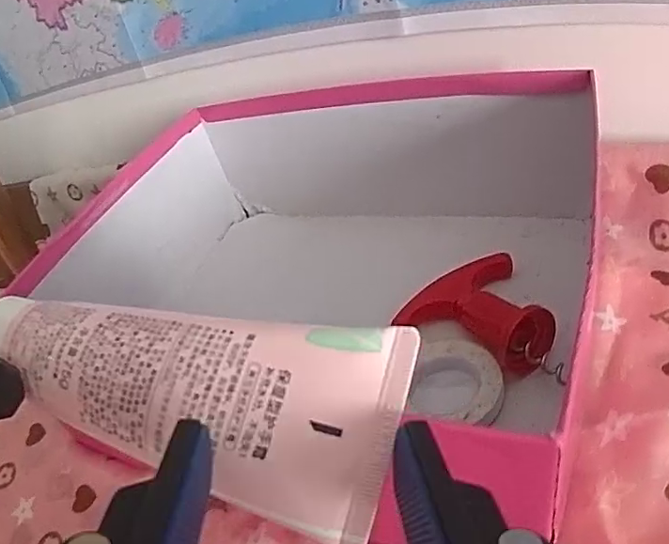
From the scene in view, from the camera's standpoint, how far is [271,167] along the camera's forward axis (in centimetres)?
43.9

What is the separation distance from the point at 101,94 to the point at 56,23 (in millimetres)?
87

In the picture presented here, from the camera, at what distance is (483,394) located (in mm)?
273

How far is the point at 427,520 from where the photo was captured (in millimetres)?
88

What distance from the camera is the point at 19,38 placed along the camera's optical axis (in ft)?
1.689

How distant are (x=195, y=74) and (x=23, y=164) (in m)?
0.339

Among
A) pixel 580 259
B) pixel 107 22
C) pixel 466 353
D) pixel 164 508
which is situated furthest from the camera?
pixel 107 22

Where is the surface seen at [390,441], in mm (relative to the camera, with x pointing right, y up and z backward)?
(13, -37, -123)

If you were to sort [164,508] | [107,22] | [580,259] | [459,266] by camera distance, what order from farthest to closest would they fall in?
1. [107,22]
2. [459,266]
3. [580,259]
4. [164,508]

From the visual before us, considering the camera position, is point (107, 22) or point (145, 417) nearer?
point (145, 417)

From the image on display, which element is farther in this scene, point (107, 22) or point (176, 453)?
point (107, 22)

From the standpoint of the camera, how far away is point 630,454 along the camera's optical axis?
22.8cm

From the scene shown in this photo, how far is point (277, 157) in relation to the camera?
1.413 ft

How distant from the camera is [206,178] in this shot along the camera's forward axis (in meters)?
0.446

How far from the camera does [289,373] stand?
0.130 metres

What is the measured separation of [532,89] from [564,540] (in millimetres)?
242

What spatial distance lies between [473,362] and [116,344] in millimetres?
193

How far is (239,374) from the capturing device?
0.133m

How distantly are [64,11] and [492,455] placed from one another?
52.9cm

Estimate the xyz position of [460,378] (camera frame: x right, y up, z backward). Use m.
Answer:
(0.066, -0.054, -0.291)

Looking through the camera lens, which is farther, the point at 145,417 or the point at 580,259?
the point at 580,259

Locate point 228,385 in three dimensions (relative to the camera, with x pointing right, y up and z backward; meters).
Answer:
(-0.025, -0.027, -0.133)

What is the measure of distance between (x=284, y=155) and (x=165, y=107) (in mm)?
147
